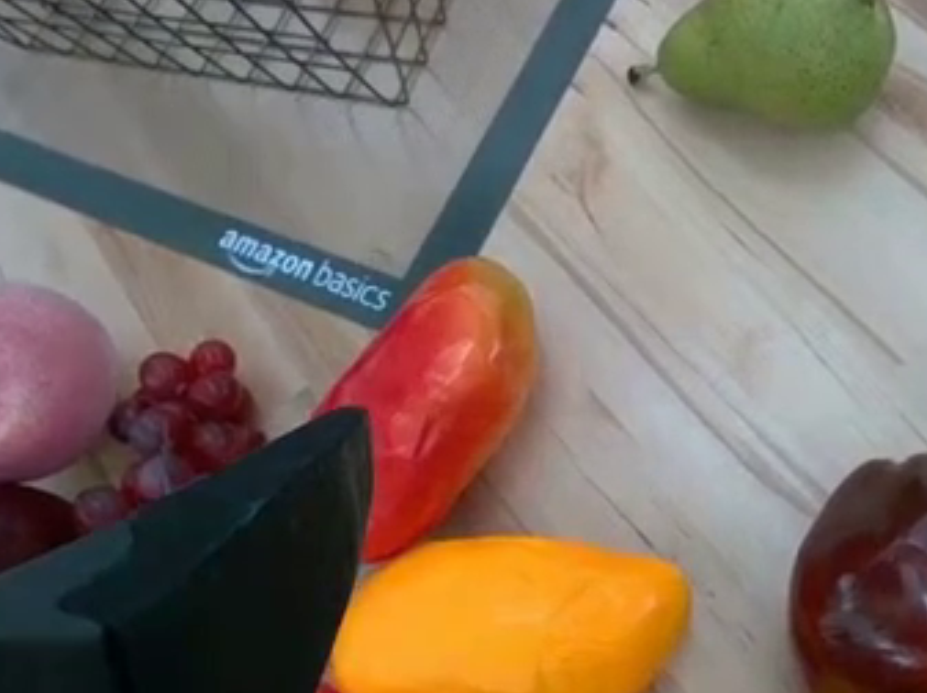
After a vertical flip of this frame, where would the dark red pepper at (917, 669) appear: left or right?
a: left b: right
b
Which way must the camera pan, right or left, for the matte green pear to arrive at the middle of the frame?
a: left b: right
b
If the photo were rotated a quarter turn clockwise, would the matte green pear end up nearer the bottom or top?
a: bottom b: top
a
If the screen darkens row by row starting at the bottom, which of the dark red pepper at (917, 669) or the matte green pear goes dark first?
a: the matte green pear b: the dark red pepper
b
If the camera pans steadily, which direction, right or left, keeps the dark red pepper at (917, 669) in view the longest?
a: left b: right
b
